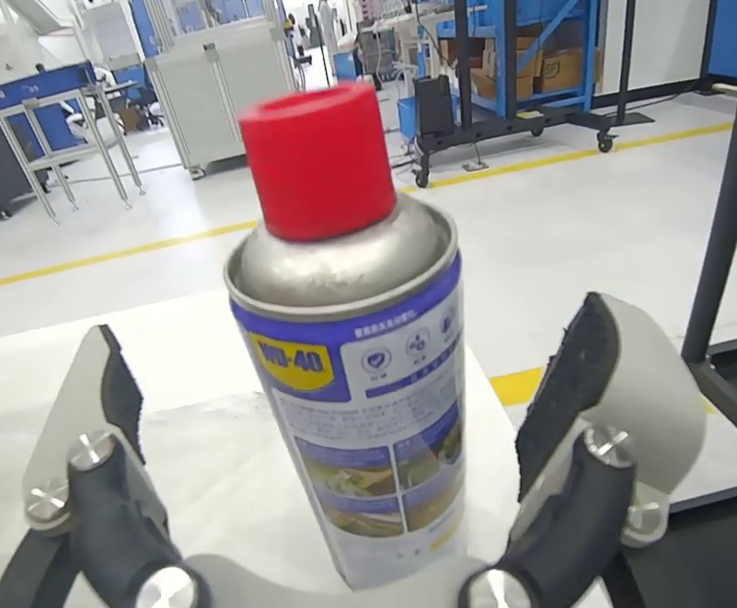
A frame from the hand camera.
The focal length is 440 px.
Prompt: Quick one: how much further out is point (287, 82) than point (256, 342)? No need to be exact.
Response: about 3.1 m

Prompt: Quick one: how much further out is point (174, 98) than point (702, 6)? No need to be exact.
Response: about 0.6 m

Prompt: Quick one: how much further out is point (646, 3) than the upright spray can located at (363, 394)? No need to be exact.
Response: about 2.4 m

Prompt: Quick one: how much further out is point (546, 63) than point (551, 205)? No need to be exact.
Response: about 0.8 m

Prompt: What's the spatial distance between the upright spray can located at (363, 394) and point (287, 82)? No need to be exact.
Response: about 3.6 m

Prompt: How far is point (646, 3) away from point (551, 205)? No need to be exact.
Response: about 1.8 m

